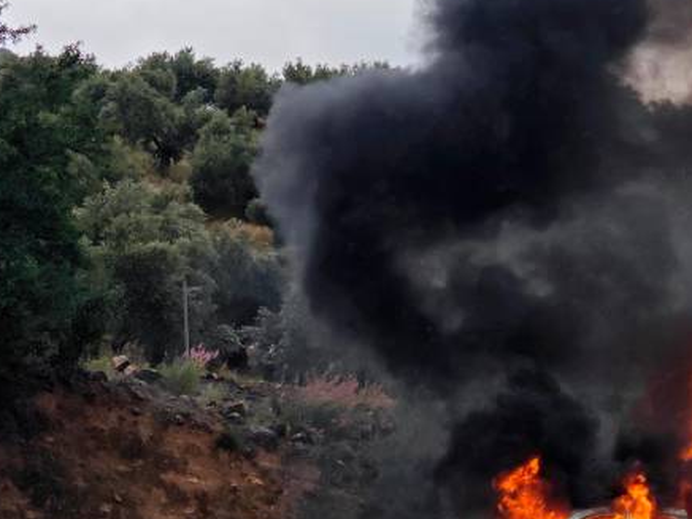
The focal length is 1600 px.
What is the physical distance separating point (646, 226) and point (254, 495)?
21.5 feet

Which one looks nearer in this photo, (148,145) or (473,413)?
(473,413)

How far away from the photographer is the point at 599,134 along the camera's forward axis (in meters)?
20.7

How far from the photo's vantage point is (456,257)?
68.7 ft

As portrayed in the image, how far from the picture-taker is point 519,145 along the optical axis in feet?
68.4

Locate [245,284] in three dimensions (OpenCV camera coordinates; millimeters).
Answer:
(-2319, 584, 36858)

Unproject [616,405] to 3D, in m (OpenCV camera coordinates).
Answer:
(3.25, 1.76, 19.36)

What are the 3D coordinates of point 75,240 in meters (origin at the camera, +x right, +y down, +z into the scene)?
(-3.53, -0.25, 20.84)

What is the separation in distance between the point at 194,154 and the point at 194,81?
16725 mm

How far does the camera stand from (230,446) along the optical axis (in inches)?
915

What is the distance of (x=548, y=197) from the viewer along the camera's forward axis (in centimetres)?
2062

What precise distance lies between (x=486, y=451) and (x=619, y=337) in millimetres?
2537

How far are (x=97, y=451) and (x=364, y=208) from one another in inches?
198

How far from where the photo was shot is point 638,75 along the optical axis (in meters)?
21.2

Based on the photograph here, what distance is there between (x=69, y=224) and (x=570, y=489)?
7405mm

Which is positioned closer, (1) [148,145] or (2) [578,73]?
(2) [578,73]

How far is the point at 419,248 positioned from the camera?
21.0 metres

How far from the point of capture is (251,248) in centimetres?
3927

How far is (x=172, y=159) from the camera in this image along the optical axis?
5729cm

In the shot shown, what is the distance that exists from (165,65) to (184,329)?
40.8 meters
